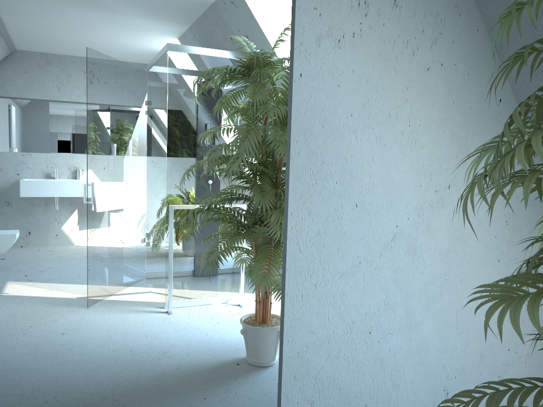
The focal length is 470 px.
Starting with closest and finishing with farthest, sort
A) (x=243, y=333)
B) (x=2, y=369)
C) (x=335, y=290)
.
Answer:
(x=2, y=369) → (x=243, y=333) → (x=335, y=290)

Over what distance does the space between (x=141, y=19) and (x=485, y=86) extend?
55.8 inches

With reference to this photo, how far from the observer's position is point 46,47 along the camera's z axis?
1.34 m

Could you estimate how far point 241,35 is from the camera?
61.6 inches

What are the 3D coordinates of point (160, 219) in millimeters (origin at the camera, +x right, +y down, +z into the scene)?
(-357, 51, 1520)

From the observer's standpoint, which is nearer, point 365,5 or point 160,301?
point 160,301

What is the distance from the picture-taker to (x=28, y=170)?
4.45 feet

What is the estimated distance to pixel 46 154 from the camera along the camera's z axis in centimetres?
137

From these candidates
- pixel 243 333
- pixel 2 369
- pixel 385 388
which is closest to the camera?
pixel 2 369

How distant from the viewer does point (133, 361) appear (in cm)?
153

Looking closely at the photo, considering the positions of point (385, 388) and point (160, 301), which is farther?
point (385, 388)

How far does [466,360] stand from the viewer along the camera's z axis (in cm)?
211

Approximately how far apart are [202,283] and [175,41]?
0.79 meters

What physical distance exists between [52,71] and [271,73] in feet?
2.26

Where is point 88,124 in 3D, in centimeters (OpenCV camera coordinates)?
(-55, -24, 141)

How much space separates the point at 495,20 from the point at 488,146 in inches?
38.3

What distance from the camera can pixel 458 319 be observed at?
2065 mm

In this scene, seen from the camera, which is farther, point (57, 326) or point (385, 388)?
point (385, 388)

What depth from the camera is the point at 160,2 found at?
1455 millimetres

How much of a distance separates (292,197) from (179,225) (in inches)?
16.2

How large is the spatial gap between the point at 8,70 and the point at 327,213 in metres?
1.12

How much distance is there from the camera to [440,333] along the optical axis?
203 centimetres

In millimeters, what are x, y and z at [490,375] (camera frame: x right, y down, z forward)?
(1017, 798, 2181)
